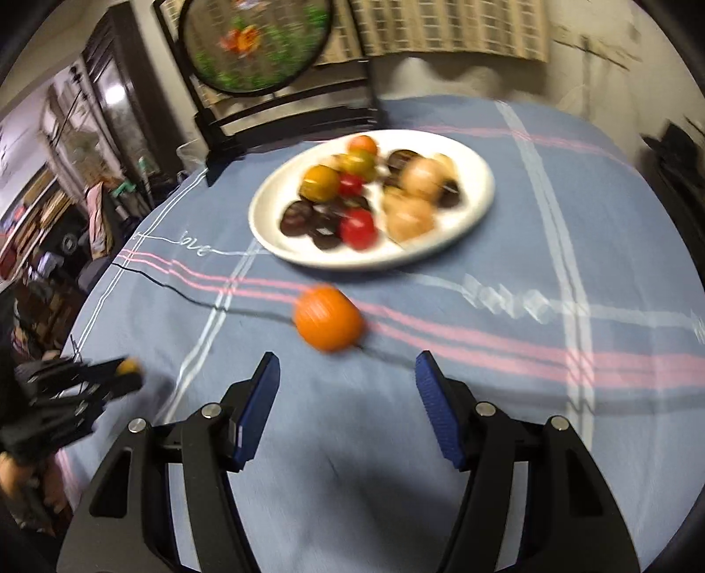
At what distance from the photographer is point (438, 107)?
1.323 feet

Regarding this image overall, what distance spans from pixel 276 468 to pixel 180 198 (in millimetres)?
518

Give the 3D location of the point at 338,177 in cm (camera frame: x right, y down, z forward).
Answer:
(-1.1, -10.9, 25.4)

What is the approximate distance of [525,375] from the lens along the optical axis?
0.453 ft

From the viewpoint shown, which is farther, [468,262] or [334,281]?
[334,281]

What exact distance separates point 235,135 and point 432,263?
483 millimetres

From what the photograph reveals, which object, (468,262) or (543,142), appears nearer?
(468,262)

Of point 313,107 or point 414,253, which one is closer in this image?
point 414,253

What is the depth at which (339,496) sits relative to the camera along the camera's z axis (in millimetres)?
124

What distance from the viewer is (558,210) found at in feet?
0.657

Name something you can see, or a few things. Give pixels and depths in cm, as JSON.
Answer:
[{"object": "white oval plate", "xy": [480, 176], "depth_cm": 22.4}, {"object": "loose orange", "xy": [328, 323], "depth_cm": 16.5}]

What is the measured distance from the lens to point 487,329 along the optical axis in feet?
0.544

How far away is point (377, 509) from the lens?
0.114 meters

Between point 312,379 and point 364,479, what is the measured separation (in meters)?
0.078

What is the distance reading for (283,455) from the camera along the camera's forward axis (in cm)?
14.9

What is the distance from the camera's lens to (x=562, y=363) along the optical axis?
0.132 metres

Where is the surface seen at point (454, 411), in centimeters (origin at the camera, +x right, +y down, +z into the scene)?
(3.3, 3.9, 7.5)

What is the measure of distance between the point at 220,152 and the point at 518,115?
579 millimetres
